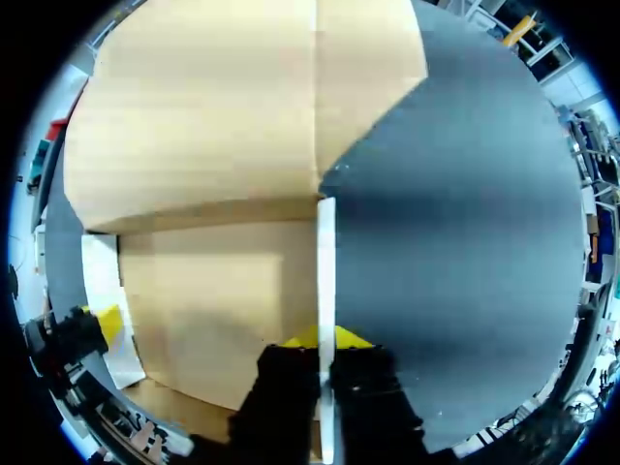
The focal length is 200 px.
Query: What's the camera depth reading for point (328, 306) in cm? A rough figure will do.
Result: 9cm
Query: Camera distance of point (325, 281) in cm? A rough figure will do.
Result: 10cm
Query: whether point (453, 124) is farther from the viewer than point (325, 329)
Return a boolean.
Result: True
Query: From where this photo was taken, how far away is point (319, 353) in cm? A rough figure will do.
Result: 9cm
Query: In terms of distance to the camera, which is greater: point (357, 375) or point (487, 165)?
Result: Point (487, 165)
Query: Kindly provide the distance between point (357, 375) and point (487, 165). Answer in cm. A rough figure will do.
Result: 17cm
